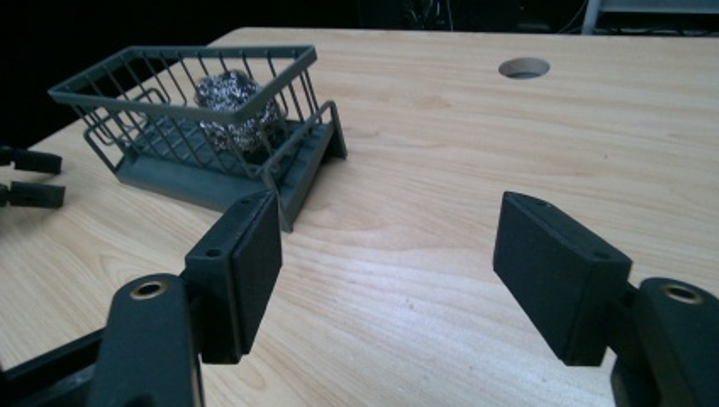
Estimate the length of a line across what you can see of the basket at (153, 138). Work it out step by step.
Physical span: about 13.7 cm
Edges: (198, 48), (198, 204)
Span in the image = 204 - 48 = 156 px
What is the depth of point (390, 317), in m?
0.214
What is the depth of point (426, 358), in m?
0.194
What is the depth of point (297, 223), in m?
0.285
